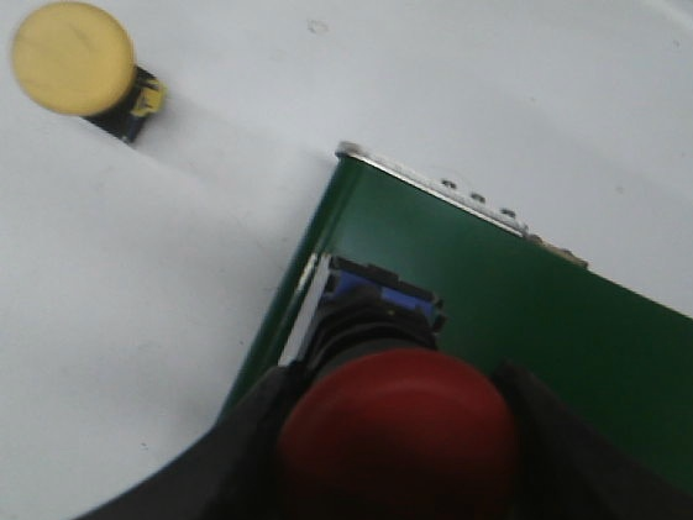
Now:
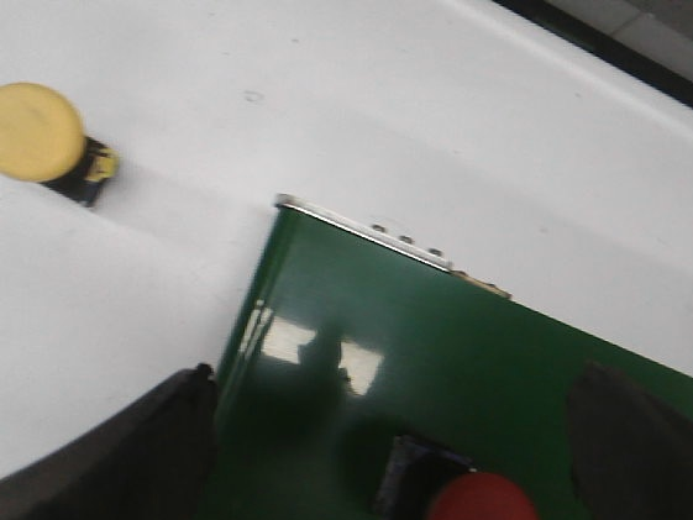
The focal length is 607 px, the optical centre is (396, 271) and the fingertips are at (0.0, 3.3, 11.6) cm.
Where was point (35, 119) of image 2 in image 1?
[82, 45]
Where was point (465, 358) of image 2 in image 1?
[533, 330]
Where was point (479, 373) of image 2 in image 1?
[548, 346]
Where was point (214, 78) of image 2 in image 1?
[275, 4]
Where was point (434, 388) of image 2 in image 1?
[498, 359]
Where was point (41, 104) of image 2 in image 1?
[90, 28]
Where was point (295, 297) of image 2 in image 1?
[352, 252]
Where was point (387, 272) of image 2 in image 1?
[455, 233]
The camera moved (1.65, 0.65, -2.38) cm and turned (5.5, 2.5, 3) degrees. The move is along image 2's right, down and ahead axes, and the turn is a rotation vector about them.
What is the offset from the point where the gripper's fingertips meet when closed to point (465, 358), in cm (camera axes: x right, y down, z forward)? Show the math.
In image 1: (533, 330)
Lens distortion: small
Without the rotation = (533, 330) rotated by (-5.5, -2.5, -3) degrees = (511, 382)
Shift in x = 511 - 465 = 46 px
Pixels from centre = 511 - 396 = 115 px
Depth = (focal length * move right - pixels from centre * move ahead) / shift = (607 * 1.65 - 115 * (-2.38)) / 46 = (1001.55 - (-273.7)) / 46 = 1275.25 / 46 = 27.7 cm
Right of the camera = (x - centre x) * depth / focal length = (465 - 396) * 27.7 / 607 = 3.1 cm
Down from the camera = (y - centre y) * depth / focal length = (358 - 271) * 27.7 / 607 = 4.0 cm
Offset = (right, down, depth) - fingertips = (3.1, 4.0, 27.7) - (0.0, 3.3, 11.6) = (3.1, 0.7, 16.1) cm
Between the fingers? no
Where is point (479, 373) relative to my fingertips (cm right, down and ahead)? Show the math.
In image 1: (548, 346)
Lens distortion: small
Without the rotation = (548, 346) rotated by (-5.5, -2.5, -3) degrees = (528, 397)
Shift in x = 528 - 479 = 49 px
Pixels from centre = 528 - 396 = 132 px
Depth = (focal length * move right - pixels from centre * move ahead) / shift = (607 * 1.65 - 132 * (-2.38)) / 49 = (1001.55 - (-314.16)) / 49 = 1315.71 / 49 = 26.9 cm
Right of the camera = (x - centre x) * depth / focal length = (479 - 396) * 26.9 / 607 = 3.7 cm
Down from the camera = (y - centre y) * depth / focal length = (373 - 271) * 26.9 / 607 = 4.5 cm
Offset = (right, down, depth) - fingertips = (3.7, 4.5, 26.9) - (0.0, 3.3, 11.6) = (3.7, 1.2, 15.3) cm
Between the fingers? no
